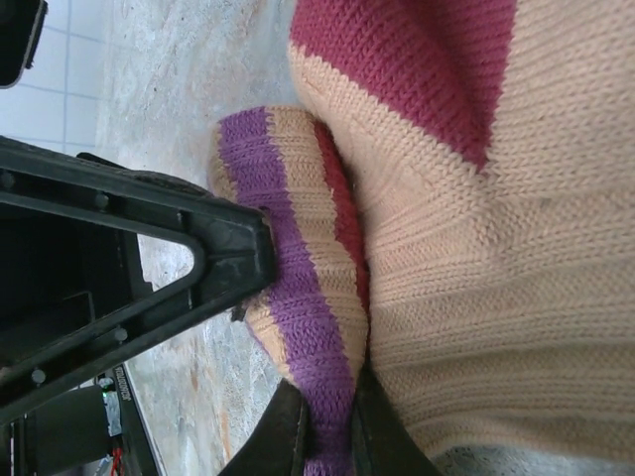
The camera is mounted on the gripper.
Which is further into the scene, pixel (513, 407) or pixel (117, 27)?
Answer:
Pixel (117, 27).
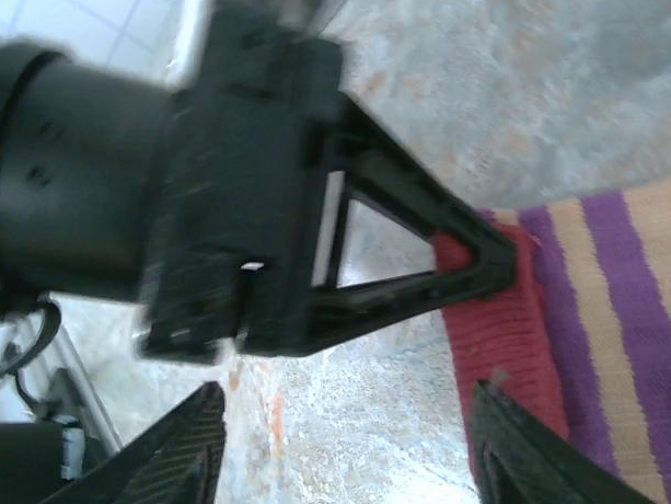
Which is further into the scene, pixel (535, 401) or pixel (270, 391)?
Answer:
Pixel (270, 391).
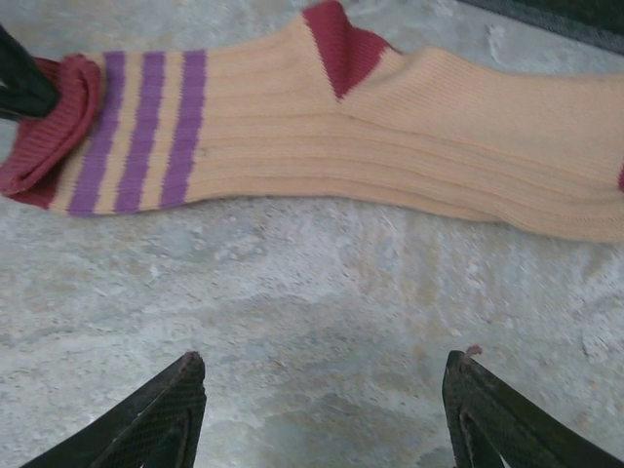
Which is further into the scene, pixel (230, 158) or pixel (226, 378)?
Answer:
Pixel (230, 158).
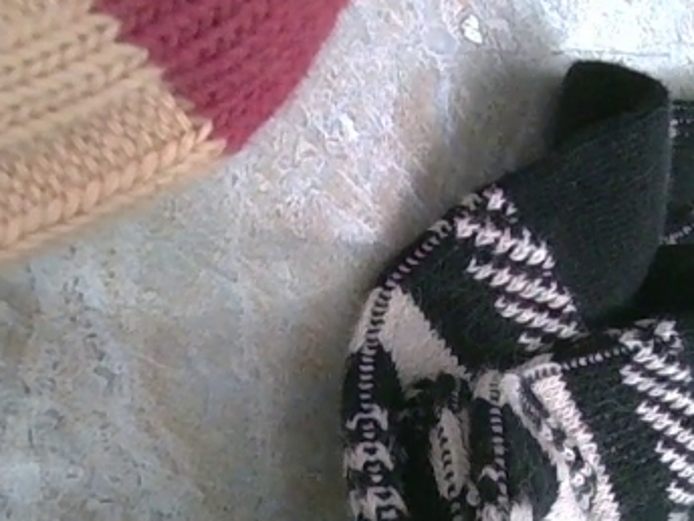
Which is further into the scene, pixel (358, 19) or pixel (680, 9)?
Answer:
Pixel (680, 9).
